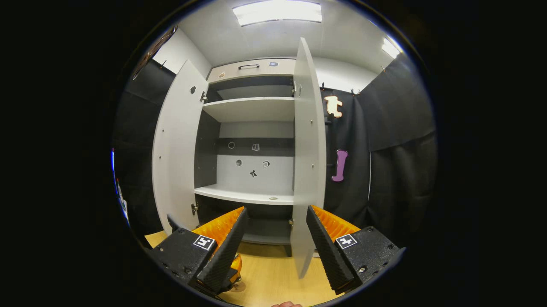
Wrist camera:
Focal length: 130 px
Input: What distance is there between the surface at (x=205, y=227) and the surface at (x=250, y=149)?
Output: 73.0 centimeters.
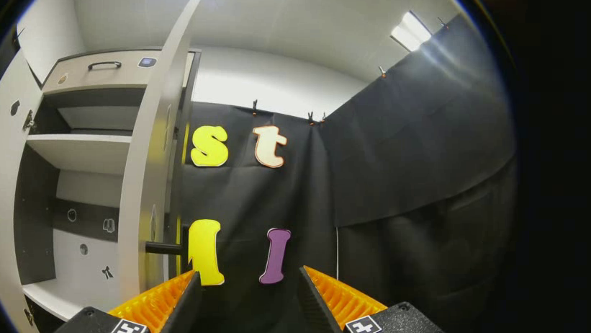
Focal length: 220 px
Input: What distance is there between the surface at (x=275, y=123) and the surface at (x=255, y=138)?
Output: 15.2 centimeters.
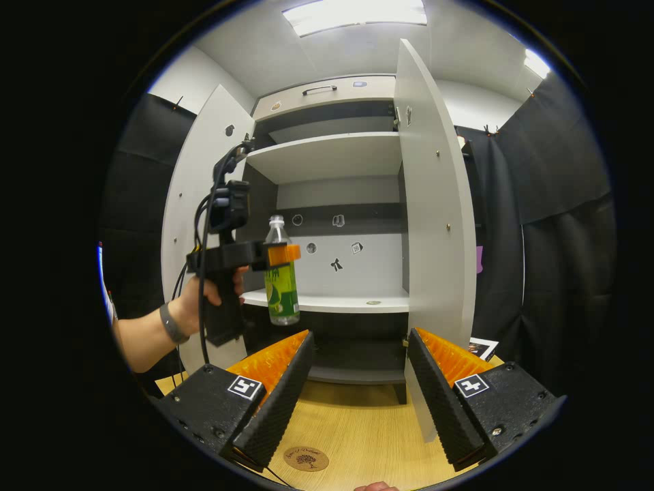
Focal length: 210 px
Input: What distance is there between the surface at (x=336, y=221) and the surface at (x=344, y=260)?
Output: 17.0 centimeters.
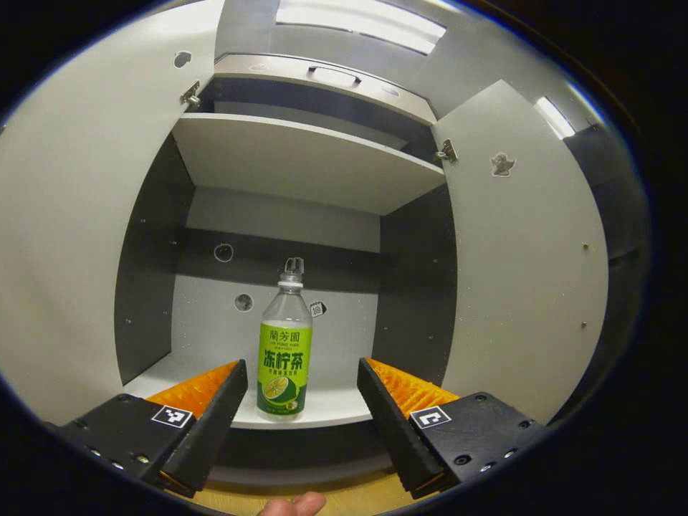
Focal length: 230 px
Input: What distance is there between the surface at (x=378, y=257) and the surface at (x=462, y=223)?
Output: 27.9 centimeters.
